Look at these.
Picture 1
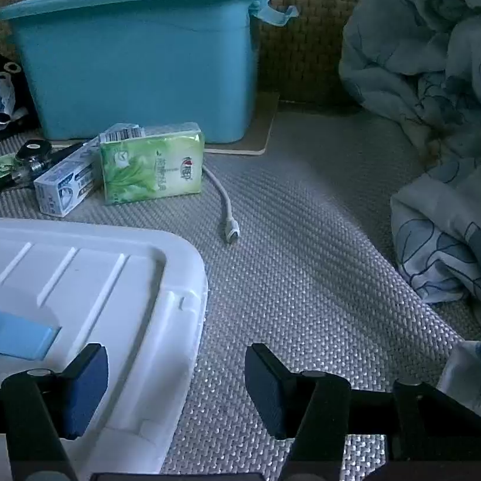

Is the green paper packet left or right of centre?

left

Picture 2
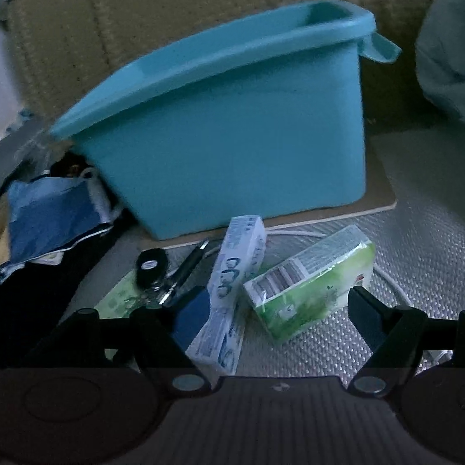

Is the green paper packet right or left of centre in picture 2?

right

